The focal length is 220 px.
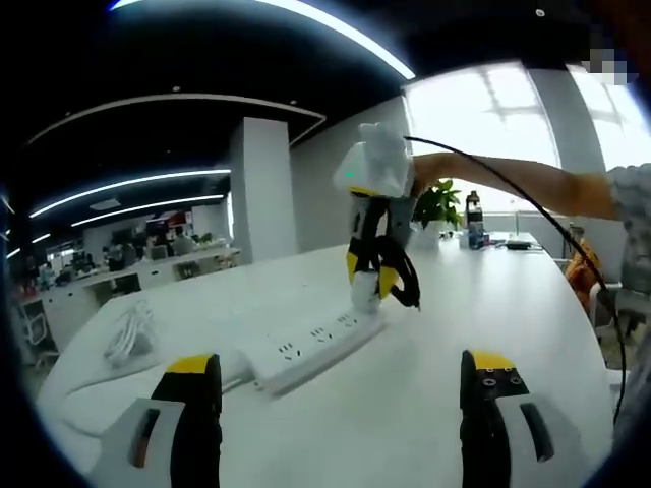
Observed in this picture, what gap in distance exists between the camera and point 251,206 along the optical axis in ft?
9.77

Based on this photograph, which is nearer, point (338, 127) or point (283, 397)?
point (283, 397)

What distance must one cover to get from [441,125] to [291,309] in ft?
8.43

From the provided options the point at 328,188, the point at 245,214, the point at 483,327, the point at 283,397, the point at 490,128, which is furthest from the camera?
the point at 328,188

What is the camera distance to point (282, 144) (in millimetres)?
3166

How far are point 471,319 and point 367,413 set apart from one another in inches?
8.41

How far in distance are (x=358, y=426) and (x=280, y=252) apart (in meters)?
3.34

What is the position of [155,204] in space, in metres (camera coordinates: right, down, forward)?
(-4.163, -1.167, 3.581)

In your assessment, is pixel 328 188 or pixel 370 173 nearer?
pixel 370 173

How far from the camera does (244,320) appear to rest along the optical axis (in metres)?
0.36

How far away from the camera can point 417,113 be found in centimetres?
208.1

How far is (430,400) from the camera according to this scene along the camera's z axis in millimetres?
144

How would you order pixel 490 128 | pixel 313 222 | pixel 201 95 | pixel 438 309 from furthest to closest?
pixel 313 222
pixel 201 95
pixel 490 128
pixel 438 309

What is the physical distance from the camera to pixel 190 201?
4182 millimetres

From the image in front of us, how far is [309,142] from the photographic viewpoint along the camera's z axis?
136.81 inches

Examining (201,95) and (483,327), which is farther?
(201,95)

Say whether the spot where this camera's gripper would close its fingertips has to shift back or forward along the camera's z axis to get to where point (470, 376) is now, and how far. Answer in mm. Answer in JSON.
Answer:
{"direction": "back", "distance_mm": 54}

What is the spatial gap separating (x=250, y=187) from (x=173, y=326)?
3000mm

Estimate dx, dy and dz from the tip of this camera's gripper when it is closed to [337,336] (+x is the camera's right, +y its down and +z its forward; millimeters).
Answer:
(5, 44, 116)

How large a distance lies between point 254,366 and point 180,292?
0.59m

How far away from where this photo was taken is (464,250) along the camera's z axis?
29.96 inches

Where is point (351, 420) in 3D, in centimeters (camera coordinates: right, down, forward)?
(1.3, 13.6, 13.9)

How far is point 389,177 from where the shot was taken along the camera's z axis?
20.0 centimetres

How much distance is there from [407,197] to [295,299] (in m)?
0.32

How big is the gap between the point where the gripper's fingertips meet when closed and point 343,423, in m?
0.09

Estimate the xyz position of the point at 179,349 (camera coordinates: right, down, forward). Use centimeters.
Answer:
(-24.4, 14.7, 24.8)

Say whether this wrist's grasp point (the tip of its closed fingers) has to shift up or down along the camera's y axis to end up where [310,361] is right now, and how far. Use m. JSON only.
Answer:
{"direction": "down", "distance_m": 0.060}
